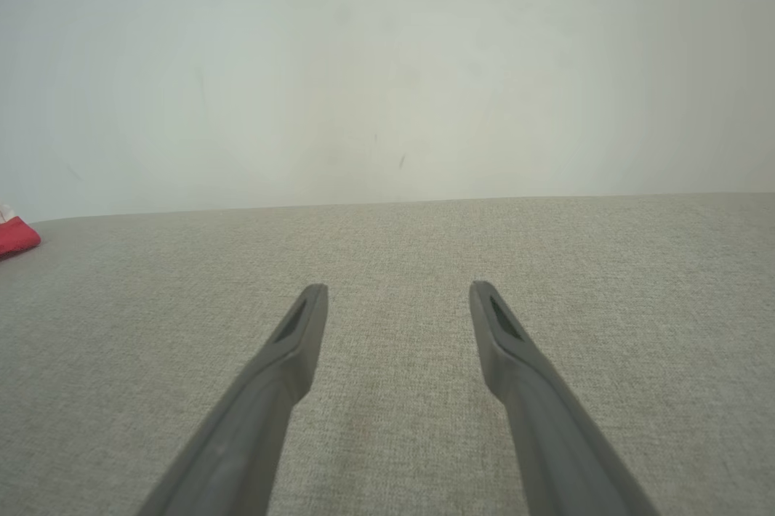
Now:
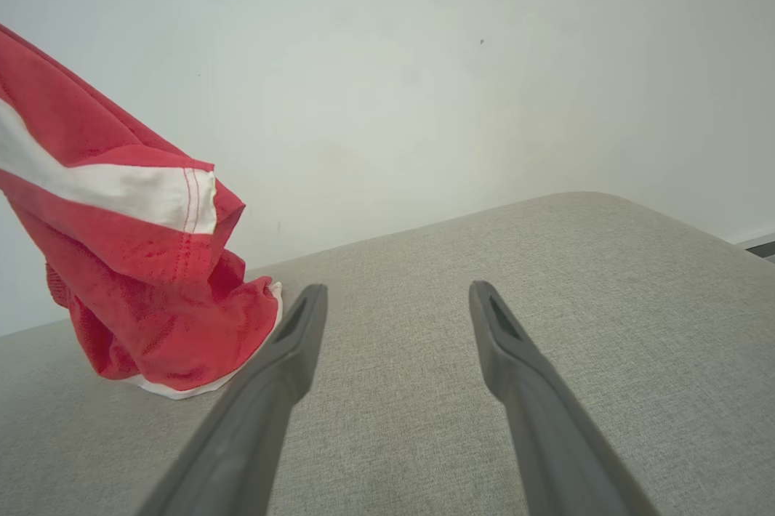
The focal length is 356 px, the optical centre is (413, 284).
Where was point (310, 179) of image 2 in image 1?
[458, 108]
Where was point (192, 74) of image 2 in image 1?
out of view
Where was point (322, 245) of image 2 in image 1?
[448, 195]
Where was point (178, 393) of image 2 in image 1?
hidden
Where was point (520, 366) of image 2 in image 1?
on the gripper
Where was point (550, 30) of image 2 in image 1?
out of view
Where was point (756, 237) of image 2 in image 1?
out of view
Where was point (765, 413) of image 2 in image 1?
out of view
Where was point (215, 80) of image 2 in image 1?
out of view
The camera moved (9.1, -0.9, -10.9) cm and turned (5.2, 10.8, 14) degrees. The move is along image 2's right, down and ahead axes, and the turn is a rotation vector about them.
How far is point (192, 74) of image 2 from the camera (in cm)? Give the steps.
In image 1: out of view, so can't triangulate
Depth ≈ 49.9 cm
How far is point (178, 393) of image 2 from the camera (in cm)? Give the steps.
In image 1: hidden, so can't triangulate
Depth ≈ 25.7 cm
